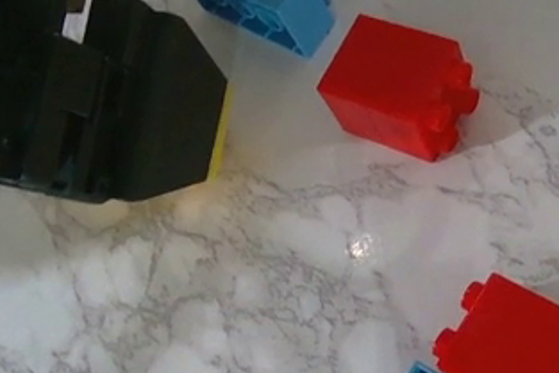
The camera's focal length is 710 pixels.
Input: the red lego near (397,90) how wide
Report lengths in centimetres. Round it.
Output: 5
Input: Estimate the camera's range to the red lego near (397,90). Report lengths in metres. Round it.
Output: 0.23
